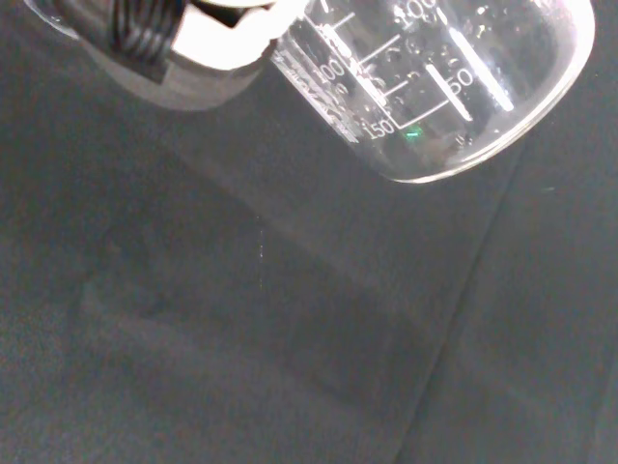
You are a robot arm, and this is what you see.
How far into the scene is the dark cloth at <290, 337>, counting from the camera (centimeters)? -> 32 cm
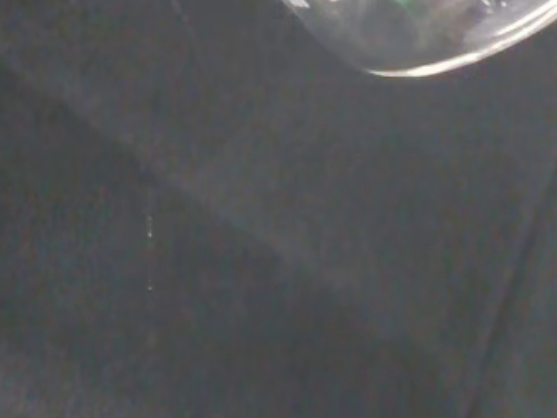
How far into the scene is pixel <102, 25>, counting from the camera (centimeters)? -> 29 cm
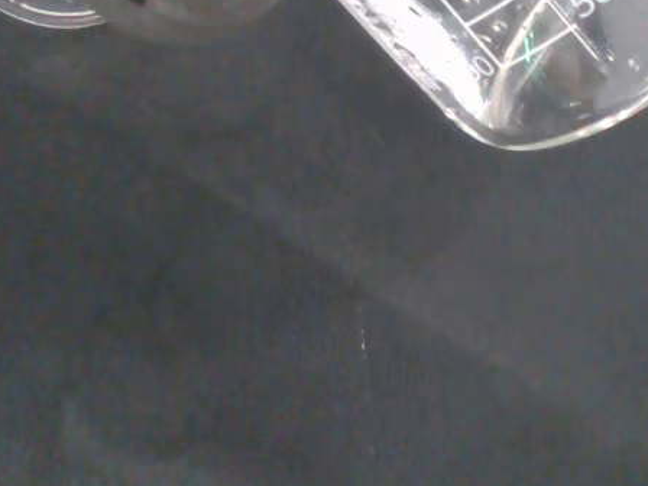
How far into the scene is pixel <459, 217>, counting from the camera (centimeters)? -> 30 cm
